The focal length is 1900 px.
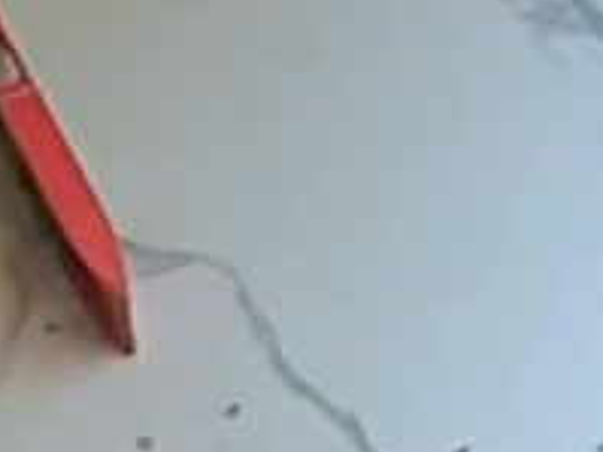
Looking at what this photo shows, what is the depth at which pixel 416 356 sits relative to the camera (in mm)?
647

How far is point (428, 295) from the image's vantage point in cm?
66.1

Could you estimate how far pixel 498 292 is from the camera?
2.178 feet

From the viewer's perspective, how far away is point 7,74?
0.672 m

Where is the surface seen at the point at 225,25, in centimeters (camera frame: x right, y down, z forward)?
(-2.9, -7.7, 73.1)

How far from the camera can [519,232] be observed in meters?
0.677

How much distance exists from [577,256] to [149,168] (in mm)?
157

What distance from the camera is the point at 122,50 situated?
724 mm

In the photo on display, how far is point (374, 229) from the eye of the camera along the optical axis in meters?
0.677

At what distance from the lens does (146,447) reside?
629 millimetres

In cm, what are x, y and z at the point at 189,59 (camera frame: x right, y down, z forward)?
(-4.3, -6.3, 72.3)

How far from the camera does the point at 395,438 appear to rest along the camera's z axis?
2.061 feet

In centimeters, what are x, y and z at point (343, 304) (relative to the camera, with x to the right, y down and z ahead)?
(1.5, 2.7, 65.9)

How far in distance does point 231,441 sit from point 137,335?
0.051 m

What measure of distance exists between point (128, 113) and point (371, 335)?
0.131 m
